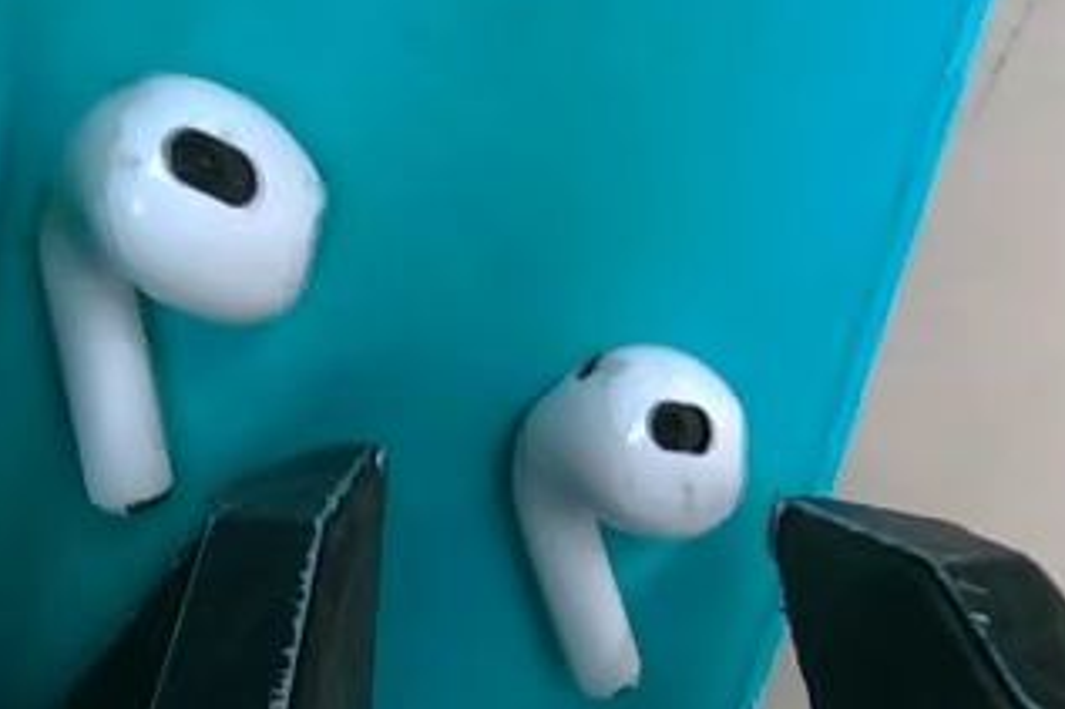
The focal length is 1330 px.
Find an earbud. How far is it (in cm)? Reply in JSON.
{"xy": [633, 448], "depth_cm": 9.7}
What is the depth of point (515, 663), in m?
0.113
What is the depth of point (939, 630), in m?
0.076
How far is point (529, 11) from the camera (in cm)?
9.7
